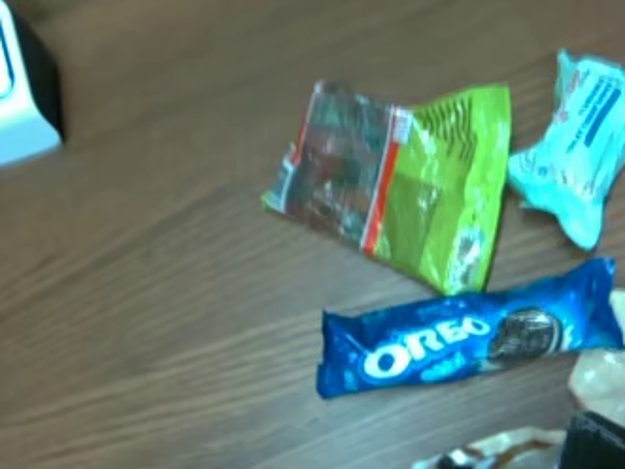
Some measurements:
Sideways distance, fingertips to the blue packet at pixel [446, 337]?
Just about 11.3 centimeters right.

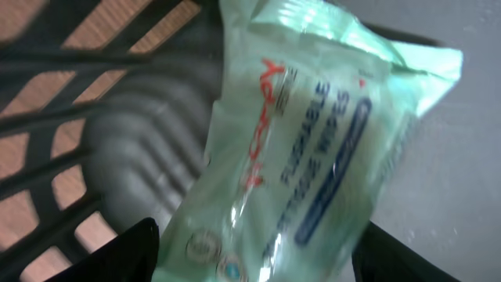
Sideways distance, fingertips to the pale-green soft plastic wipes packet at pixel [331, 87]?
Just about 2.5 centimeters right.

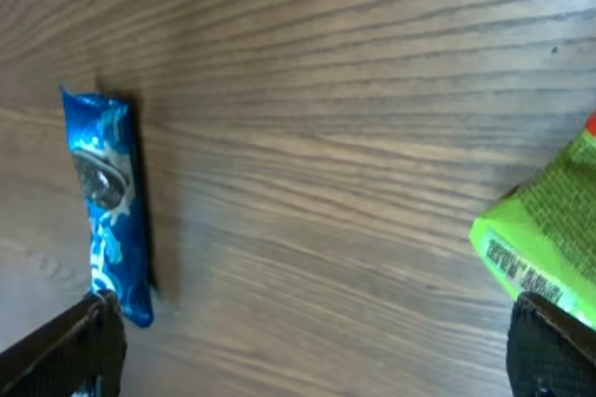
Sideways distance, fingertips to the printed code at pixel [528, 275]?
Just about 7.9 centimeters right.

